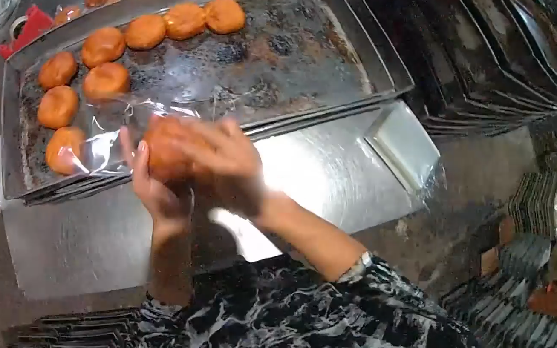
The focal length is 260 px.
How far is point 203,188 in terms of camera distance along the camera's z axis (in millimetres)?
297

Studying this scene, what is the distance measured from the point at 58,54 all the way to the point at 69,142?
0.706ft

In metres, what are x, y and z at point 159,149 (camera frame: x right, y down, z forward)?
(-0.132, -0.030, 0.274)

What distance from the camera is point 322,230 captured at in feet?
1.098

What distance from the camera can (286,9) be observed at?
55.3 cm

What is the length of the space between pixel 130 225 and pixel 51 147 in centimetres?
26.2

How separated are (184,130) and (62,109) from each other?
29.5 cm

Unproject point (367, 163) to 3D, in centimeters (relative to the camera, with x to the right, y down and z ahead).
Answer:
(22.1, -2.8, 62.5)

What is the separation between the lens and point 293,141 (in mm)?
606

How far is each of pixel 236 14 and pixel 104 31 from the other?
0.278 metres

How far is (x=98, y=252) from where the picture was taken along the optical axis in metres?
0.494

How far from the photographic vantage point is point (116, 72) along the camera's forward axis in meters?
0.397

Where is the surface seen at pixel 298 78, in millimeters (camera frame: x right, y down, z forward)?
(47, -202, 528)

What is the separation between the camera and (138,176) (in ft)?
0.846

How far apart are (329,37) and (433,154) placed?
0.397 metres

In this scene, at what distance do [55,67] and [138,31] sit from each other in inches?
7.50

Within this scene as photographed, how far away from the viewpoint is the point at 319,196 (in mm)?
604

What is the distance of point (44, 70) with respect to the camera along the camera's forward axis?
0.347 metres
